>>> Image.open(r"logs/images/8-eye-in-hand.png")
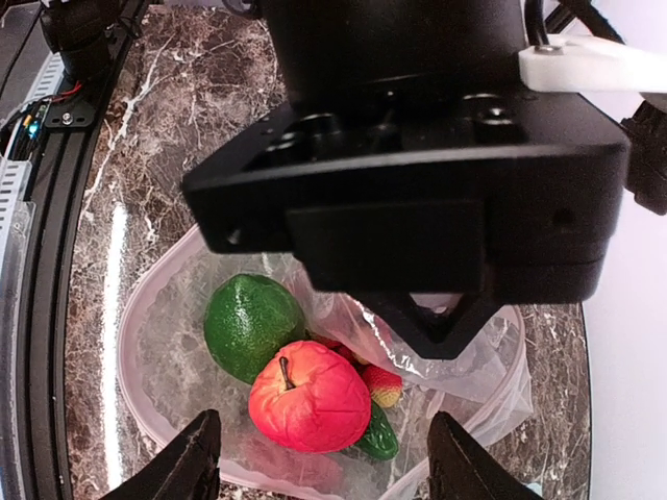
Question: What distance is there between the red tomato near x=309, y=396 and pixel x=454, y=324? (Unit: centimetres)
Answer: That's roughly 9.9 cm.

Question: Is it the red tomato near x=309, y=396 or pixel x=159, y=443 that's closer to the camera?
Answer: Pretty sure it's the red tomato near x=309, y=396.

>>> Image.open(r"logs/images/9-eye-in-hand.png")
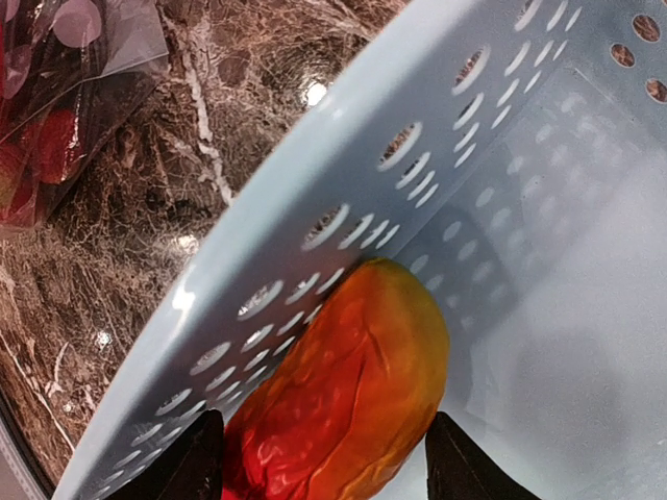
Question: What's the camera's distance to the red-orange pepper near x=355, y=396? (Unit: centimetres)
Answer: The depth is 7.5 cm.

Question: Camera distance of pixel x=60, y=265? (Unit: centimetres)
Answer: Roughly 17.6 cm from the viewpoint.

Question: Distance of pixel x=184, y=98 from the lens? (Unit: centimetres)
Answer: Pixel x=184, y=98 sits about 14.0 cm away.

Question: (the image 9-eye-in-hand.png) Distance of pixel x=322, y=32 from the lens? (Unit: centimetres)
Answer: Its depth is about 11.9 cm.

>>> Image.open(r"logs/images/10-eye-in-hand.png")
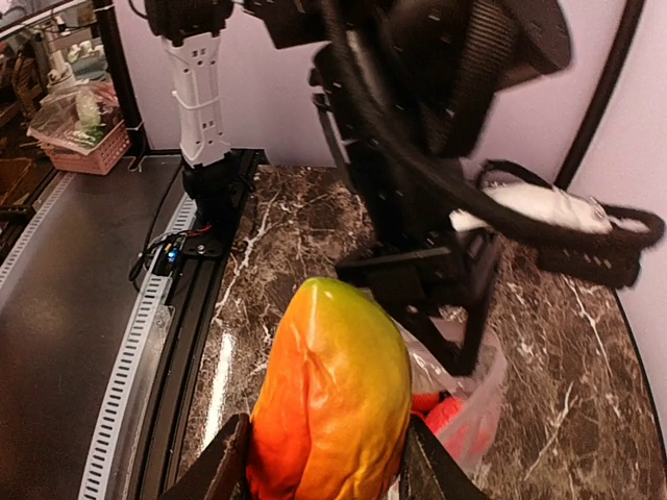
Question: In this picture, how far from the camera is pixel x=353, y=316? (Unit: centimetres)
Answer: Approximately 8.0 cm.

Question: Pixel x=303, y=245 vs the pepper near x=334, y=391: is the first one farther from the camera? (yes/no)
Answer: Yes.

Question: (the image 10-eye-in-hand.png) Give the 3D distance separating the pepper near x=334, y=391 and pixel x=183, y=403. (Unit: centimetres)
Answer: Somewhere around 41.6 cm.

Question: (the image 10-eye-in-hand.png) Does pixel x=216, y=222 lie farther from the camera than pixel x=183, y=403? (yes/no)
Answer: Yes.

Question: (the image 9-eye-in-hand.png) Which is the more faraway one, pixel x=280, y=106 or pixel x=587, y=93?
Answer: Pixel x=280, y=106 is further away.

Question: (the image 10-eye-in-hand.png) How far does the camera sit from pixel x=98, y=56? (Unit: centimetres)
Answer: 90.5 cm or so.

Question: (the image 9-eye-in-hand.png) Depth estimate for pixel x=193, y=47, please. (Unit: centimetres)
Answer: Estimated at 13.8 cm.

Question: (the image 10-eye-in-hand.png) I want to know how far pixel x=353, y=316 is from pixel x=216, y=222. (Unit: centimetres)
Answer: Close to 54.7 cm.

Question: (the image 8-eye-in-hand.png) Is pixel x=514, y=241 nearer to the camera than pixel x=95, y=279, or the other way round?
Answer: Pixel x=514, y=241, I think.

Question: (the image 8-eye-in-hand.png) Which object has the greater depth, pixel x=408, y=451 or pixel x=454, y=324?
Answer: That would be pixel x=408, y=451.

